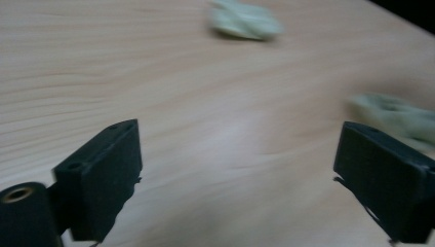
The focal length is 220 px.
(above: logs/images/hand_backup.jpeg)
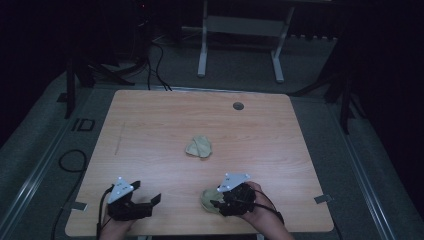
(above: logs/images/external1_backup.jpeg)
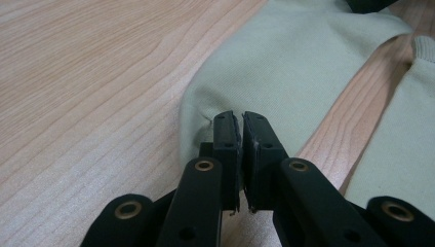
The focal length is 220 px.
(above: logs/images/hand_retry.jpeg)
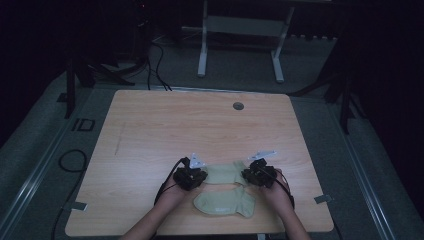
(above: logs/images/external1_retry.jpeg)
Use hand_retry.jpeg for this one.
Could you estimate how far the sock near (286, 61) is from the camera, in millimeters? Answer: That's 137 mm.
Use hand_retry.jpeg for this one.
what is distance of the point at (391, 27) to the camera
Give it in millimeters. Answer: 145 mm.
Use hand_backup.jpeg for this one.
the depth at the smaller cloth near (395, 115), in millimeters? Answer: 205 mm from the camera.
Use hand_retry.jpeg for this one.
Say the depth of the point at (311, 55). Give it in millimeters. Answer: Estimated at 142 mm.
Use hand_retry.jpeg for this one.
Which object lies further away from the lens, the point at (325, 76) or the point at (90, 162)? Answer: the point at (325, 76)
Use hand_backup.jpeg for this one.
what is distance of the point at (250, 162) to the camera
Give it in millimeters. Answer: Approximately 157 mm.
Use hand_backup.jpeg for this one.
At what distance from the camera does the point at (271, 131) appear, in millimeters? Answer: Approximately 181 mm.
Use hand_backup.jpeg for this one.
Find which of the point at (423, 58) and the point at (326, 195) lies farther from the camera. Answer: I think the point at (423, 58).
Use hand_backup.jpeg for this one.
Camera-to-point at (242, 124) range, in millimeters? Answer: That's 180 mm.
